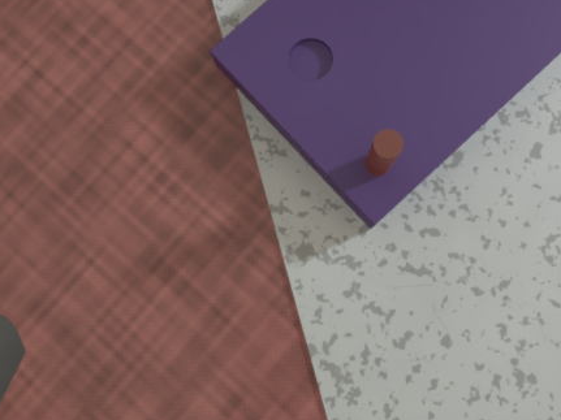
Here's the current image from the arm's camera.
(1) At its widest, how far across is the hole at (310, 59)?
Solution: 2.2 cm
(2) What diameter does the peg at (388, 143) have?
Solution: 1.2 cm
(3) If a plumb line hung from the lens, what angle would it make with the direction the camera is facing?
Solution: 8 deg
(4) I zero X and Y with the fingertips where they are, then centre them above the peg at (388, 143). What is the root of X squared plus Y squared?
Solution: 6.8 cm
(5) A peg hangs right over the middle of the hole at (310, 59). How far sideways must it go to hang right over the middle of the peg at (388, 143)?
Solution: 6.0 cm
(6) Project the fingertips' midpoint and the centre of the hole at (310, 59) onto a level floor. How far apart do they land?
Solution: 11.3 cm
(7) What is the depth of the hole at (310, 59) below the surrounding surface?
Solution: 0.3 cm
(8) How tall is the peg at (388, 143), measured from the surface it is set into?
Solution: 3.9 cm
